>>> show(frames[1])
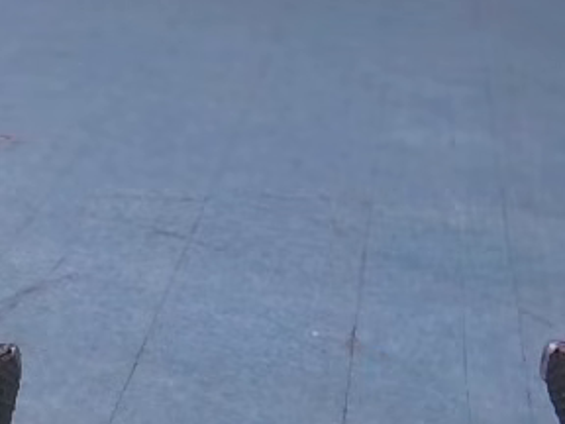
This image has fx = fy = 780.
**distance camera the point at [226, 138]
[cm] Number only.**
21.6

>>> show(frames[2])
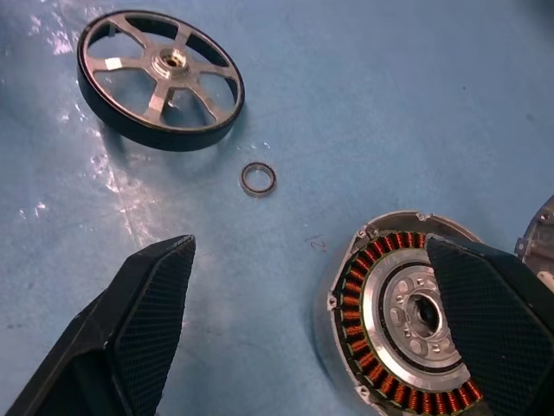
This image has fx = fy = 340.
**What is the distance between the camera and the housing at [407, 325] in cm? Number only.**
15.9

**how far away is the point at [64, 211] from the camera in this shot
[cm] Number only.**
16.7

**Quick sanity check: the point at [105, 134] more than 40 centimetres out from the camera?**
no

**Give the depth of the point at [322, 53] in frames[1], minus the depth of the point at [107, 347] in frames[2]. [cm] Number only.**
21.4

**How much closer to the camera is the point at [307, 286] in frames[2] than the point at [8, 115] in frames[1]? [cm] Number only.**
3.3

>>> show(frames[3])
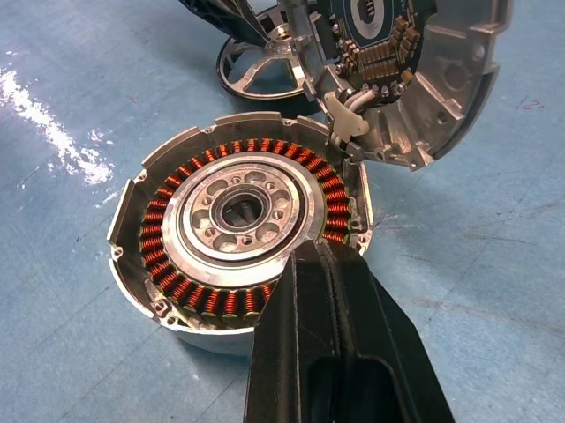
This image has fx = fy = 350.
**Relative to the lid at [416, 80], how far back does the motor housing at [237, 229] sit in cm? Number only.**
4.0

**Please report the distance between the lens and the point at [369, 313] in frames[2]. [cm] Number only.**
15.6

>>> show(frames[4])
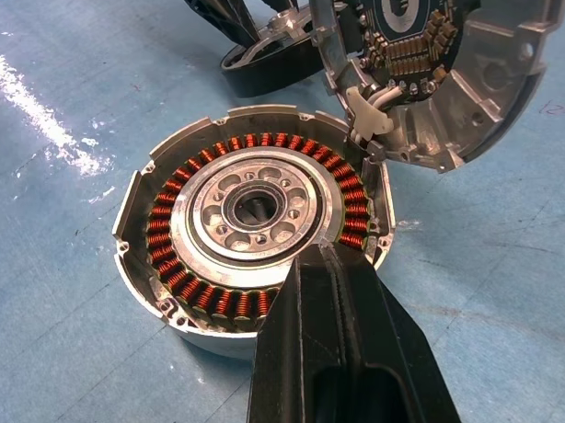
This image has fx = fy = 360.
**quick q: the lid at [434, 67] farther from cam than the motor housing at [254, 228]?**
no

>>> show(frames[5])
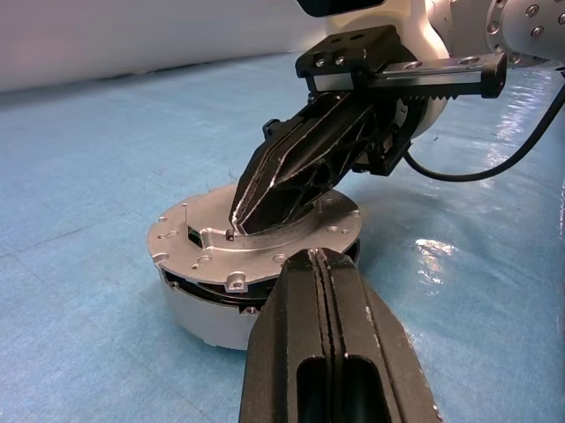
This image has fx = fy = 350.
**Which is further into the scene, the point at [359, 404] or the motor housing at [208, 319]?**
motor housing at [208, 319]

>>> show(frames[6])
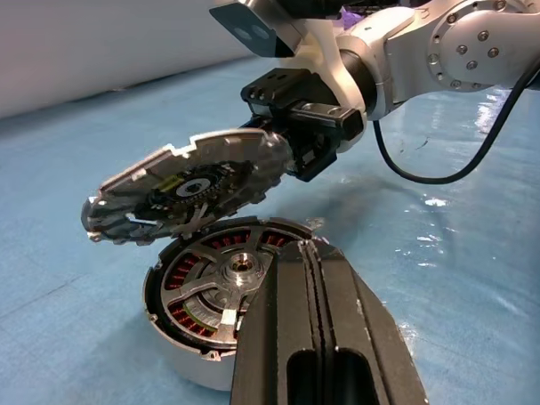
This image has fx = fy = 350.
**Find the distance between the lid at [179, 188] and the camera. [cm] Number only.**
13.9

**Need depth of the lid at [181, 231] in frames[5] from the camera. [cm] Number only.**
14.7

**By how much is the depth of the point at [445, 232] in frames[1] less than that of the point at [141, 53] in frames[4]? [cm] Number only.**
6.2

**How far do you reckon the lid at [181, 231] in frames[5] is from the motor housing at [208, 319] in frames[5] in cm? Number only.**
3.9

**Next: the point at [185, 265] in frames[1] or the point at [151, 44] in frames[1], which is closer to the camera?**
point at [185, 265] in frames[1]

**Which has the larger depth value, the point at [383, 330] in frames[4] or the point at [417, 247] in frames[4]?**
point at [417, 247] in frames[4]

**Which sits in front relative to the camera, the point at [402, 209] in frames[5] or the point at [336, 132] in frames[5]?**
point at [336, 132] in frames[5]

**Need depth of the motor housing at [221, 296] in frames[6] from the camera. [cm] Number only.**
15.5

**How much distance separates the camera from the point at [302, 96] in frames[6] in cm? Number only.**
18.1

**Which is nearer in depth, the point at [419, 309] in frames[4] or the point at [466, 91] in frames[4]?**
point at [466, 91] in frames[4]

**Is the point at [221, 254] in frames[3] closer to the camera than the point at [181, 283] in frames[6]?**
yes

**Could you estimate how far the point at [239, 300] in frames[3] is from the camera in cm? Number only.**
11.6

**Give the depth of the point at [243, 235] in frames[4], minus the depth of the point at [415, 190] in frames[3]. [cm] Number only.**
-3.4

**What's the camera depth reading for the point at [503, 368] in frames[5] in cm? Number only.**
14.5

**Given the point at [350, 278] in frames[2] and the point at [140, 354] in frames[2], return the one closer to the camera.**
point at [140, 354] in frames[2]

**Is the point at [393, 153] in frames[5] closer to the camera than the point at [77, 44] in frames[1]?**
yes

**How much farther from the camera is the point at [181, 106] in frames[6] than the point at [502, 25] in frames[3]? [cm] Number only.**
44.9

